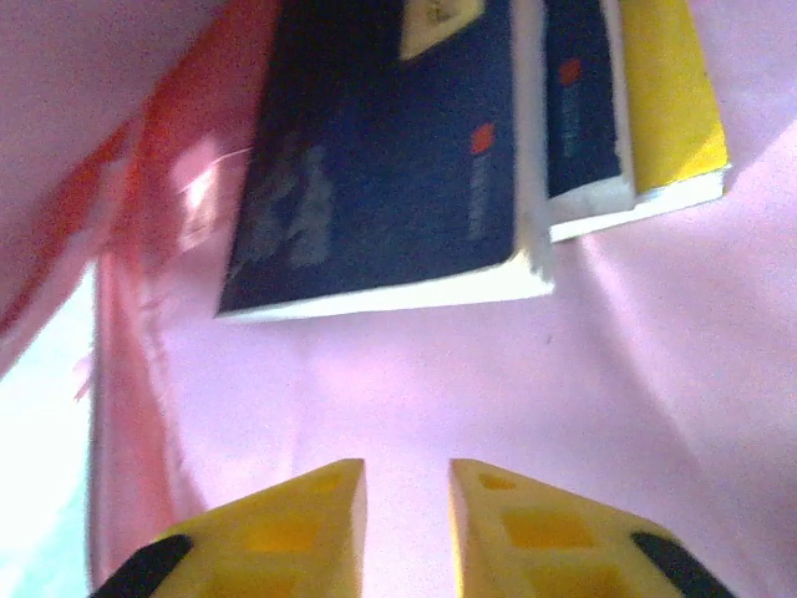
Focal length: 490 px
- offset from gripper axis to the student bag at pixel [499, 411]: Go 1 inch right and 1 inch down.
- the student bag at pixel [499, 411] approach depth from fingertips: 2 inches.
